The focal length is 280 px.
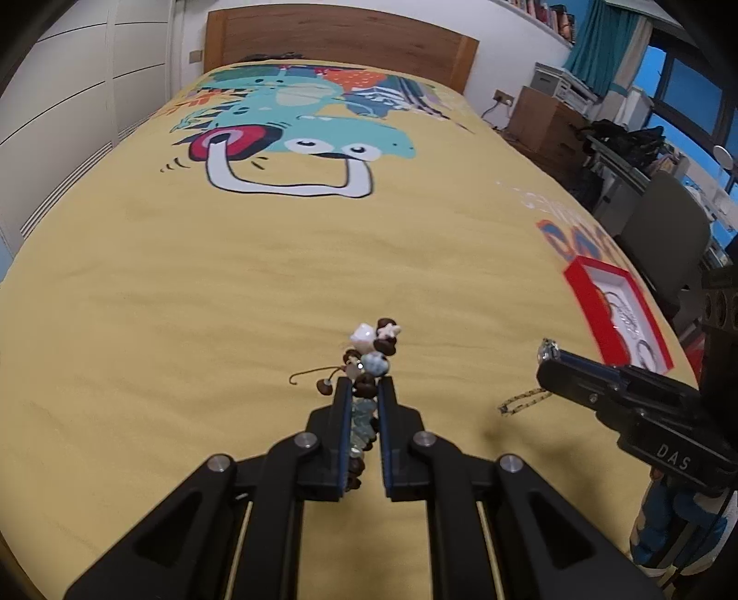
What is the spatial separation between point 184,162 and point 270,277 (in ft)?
1.10

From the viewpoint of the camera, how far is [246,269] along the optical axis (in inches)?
9.67

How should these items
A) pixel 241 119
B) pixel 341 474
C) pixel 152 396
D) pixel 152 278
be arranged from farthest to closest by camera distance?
pixel 241 119
pixel 152 278
pixel 152 396
pixel 341 474

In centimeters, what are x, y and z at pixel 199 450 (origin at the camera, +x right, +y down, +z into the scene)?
(-11.3, 9.5, 15.1)

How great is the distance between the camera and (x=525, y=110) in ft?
4.34

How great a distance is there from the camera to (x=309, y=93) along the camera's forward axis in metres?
0.76

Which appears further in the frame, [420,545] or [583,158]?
[583,158]

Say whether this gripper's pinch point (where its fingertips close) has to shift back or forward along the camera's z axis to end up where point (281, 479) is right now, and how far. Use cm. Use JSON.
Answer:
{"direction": "back", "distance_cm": 7.1}

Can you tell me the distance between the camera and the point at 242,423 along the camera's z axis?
0.17 meters

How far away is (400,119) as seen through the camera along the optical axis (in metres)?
0.68

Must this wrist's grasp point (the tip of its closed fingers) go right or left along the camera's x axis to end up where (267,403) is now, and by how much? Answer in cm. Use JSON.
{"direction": "left", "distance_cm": 6.8}

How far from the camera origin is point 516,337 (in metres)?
0.25

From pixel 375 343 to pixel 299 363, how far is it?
0.326 feet

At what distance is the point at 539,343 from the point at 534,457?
12.2 centimetres

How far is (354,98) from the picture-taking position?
788 millimetres

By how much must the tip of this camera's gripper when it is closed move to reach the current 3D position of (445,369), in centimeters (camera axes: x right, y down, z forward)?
(6.6, 1.3, 9.2)

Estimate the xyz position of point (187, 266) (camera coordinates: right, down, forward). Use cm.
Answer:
(-17.4, -4.4, 23.6)

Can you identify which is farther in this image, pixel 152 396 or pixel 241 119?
pixel 241 119

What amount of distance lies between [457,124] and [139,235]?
1.02m

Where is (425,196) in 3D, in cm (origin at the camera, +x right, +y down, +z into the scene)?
(8.5, -16.3, 37.4)

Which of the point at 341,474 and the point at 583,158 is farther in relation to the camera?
the point at 583,158

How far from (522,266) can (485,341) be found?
0.14 metres

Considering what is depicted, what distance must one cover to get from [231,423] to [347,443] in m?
0.13

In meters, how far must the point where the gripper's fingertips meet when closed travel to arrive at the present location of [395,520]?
0.11

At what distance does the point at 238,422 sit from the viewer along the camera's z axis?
0.557 feet

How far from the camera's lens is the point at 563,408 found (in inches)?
8.36

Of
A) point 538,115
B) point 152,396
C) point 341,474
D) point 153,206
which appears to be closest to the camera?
point 341,474
